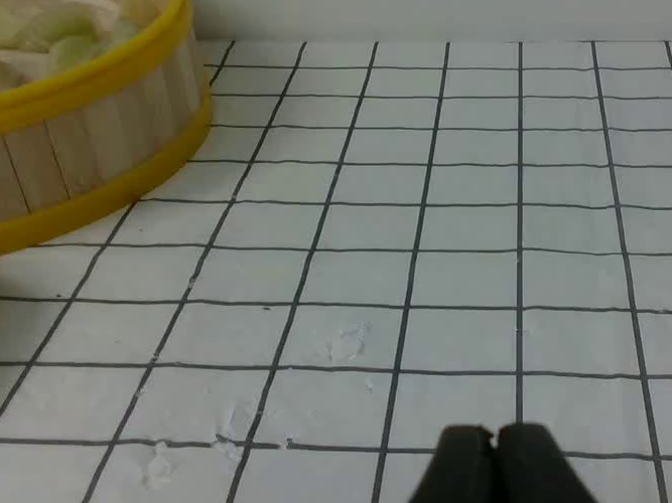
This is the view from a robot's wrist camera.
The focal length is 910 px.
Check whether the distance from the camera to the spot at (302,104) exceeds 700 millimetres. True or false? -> false
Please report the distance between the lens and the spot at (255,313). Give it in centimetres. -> Somewhere near 38.4 centimetres.
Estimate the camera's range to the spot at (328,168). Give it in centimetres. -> 47.5 centimetres or so.
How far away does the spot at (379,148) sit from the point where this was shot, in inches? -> Roughly 19.1 inches from the viewpoint.
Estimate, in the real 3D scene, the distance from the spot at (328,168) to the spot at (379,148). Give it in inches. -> roughly 1.2 inches
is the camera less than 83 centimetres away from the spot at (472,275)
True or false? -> true
